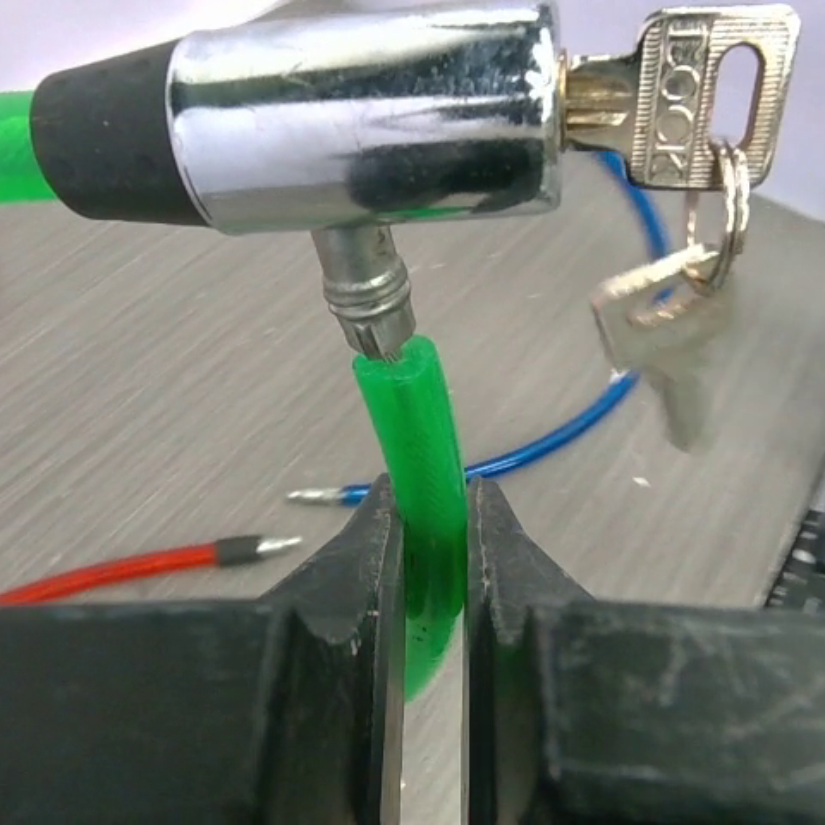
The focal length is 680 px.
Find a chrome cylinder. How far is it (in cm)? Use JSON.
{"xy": [399, 116], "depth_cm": 6.6}
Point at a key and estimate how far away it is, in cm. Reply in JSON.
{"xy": [643, 103], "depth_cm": 7.1}
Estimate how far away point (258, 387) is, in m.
0.465
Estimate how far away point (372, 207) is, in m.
0.073
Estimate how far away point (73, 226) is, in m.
0.538
